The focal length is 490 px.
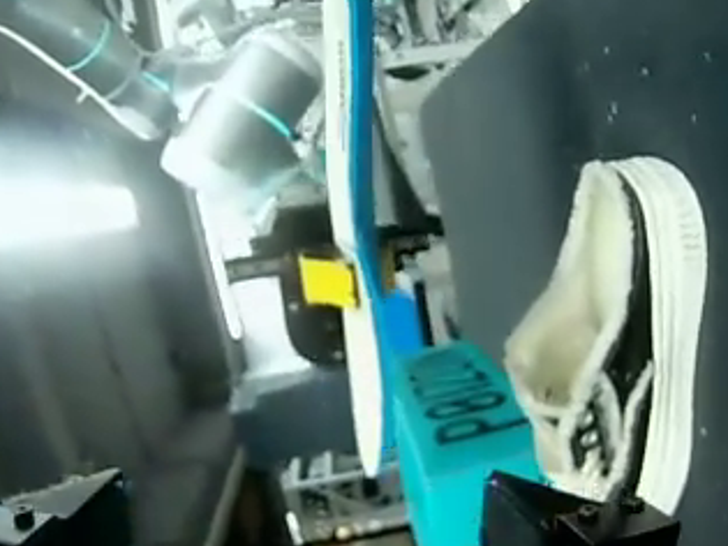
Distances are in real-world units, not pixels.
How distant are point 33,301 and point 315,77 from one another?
349.5 centimetres

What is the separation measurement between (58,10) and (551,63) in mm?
565

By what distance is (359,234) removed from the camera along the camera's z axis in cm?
18.6

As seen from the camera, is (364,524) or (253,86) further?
(364,524)

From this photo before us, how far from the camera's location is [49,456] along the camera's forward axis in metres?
2.79

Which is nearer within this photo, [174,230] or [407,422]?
[407,422]

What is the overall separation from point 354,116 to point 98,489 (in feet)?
0.49

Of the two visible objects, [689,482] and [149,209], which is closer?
[689,482]

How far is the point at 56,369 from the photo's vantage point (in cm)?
311.7

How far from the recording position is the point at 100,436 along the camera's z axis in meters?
3.52

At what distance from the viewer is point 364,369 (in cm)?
23.1

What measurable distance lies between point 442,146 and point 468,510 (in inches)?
19.88

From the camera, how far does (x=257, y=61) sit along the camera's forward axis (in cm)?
42.2

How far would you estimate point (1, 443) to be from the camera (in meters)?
2.34

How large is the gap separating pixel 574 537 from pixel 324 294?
18.4 centimetres

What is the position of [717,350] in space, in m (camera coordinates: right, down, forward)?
(0.199, 0.037, 0.217)

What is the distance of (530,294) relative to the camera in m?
0.50

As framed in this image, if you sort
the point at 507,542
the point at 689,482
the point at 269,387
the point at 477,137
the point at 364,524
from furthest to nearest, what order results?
the point at 364,524
the point at 269,387
the point at 477,137
the point at 689,482
the point at 507,542

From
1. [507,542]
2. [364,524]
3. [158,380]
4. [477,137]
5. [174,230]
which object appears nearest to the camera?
[507,542]

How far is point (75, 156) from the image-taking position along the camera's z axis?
3714 millimetres

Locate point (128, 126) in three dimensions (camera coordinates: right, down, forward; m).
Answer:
(-0.379, -0.250, 0.713)

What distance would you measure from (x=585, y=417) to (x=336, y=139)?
0.595 ft

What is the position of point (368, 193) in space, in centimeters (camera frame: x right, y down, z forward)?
(0.2, -3.1, 18.7)
